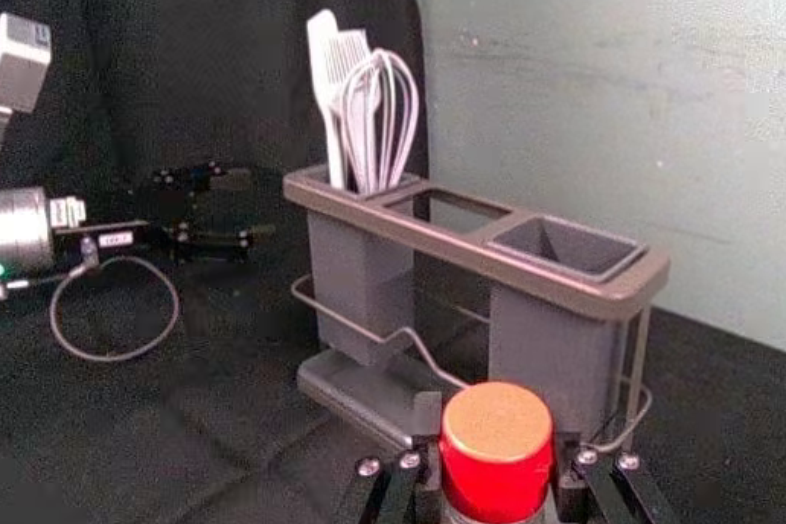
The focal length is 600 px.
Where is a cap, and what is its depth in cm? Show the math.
Position in the image: (494, 450)
Opposite edges: (440, 453), (553, 453)
Span in pixels = 553 - 440 = 113 px
True span ≈ 2.6 cm
Distance from the camera = focal length * true span / span in pixels = 600 * 2.6 / 113 = 13.8 cm
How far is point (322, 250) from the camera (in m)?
0.390
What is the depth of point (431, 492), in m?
0.132
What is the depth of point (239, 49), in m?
0.906
